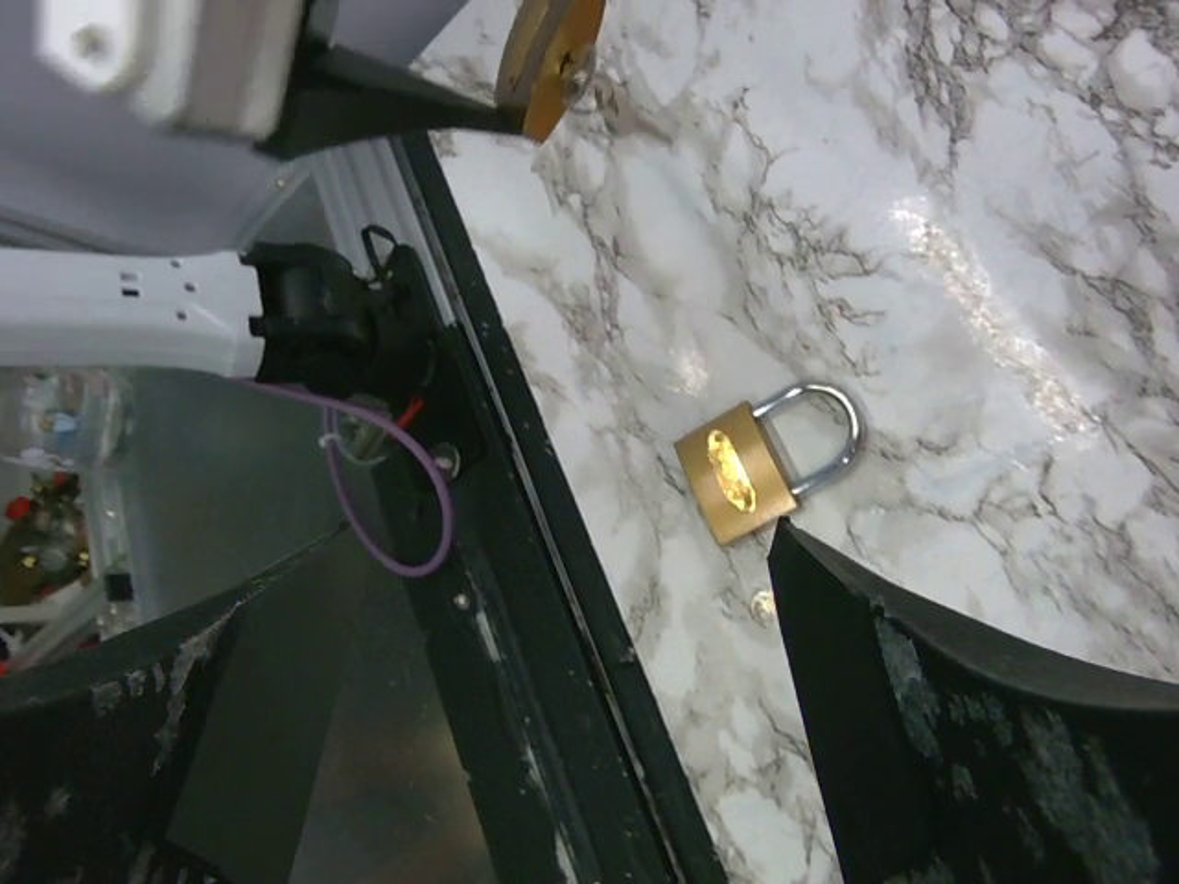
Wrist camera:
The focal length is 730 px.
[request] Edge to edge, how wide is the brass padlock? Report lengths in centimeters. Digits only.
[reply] 6.0
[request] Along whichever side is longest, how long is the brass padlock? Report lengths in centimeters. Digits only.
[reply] 9.8
